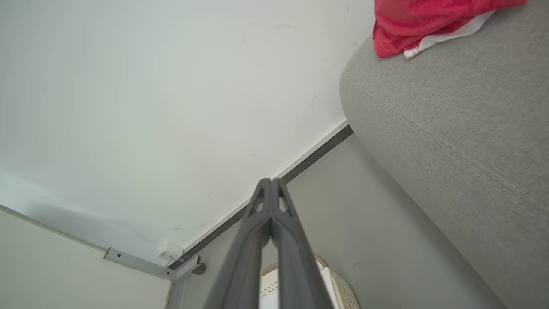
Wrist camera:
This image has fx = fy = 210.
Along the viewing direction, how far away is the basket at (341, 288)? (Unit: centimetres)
38.8 cm

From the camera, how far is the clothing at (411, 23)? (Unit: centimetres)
23.4 cm

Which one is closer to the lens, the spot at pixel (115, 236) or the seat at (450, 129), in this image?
the seat at (450, 129)

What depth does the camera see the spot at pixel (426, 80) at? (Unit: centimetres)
23.3 cm

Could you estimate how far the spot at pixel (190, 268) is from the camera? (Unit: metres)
0.935 m

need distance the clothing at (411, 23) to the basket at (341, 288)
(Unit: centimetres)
42.0 cm

